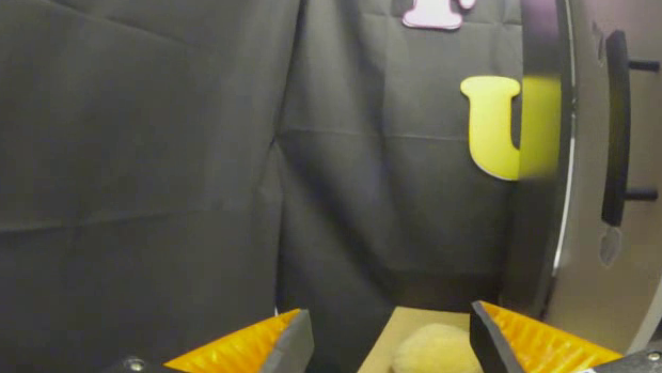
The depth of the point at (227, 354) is 10.8 centimeters.
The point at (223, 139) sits 77.9 centimeters from the camera.
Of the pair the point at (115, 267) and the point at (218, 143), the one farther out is the point at (218, 143).
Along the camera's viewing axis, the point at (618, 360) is 6.5 centimeters out.
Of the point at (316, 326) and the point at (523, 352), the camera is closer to the point at (523, 352).
